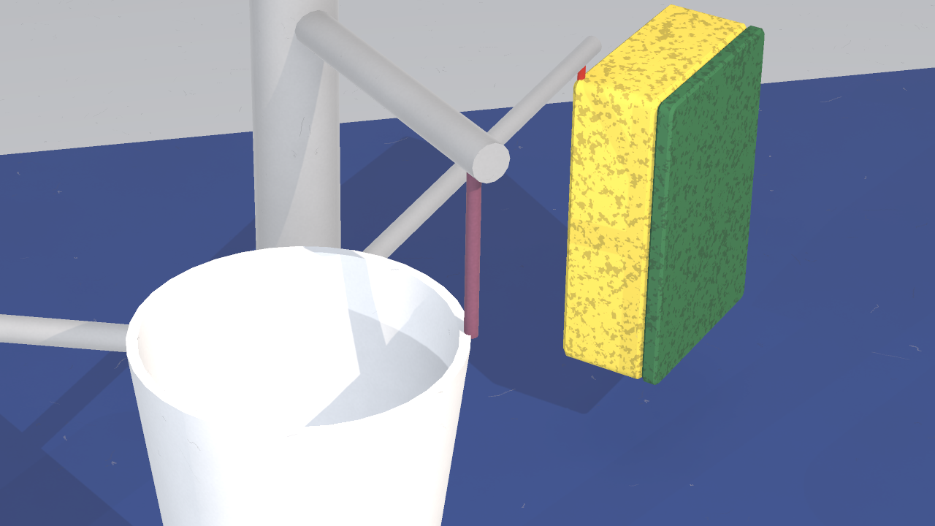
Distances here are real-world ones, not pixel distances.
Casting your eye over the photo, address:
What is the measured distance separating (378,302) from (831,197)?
47.0 centimetres

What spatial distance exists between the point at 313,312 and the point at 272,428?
0.08m

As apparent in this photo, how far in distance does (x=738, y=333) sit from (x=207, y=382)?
381mm

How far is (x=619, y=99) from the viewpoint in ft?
3.08

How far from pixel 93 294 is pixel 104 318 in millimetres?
19

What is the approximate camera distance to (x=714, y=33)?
97.6 centimetres

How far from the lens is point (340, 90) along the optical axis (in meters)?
2.75

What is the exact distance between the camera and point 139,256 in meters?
1.13

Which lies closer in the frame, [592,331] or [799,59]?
[592,331]

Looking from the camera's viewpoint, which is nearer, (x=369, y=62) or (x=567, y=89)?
(x=369, y=62)

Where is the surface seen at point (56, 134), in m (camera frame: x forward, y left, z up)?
(2.663, 0.397, 0.124)

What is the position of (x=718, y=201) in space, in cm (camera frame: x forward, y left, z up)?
(98.9, -9.0, 2.2)

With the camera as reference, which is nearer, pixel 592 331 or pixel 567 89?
pixel 592 331

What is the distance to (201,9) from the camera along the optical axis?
2.90 meters

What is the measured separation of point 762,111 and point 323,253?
0.53 meters

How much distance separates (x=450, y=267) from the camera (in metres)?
1.13

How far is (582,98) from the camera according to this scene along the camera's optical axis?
3.101ft

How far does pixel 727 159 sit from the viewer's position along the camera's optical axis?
0.98 m

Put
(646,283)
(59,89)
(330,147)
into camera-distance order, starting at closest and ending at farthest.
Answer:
1. (330,147)
2. (646,283)
3. (59,89)

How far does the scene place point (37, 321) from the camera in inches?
31.86

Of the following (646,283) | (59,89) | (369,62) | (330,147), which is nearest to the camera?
(369,62)

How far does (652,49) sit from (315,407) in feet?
0.83

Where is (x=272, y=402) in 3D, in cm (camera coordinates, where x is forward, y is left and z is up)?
(76.4, 5.4, -3.9)
